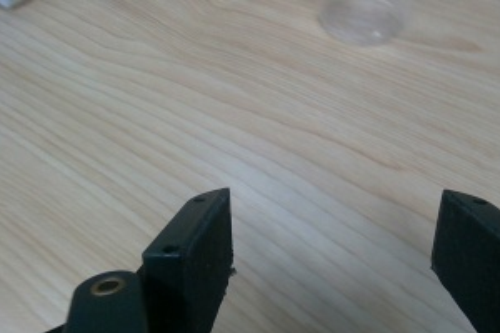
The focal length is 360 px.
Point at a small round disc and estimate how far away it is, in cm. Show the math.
Location: (362, 19)
Opposite edges: (320, 23), (404, 23)
Span in pixels = 404 − 320 = 84 px
Actual span ≈ 4.7 cm
Distance = focal length × actual span ÷ span in pixels = 360 × 4.7 ÷ 84 = 20.1 cm
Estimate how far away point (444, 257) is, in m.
0.095
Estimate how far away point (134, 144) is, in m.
0.157
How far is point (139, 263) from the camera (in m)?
0.128
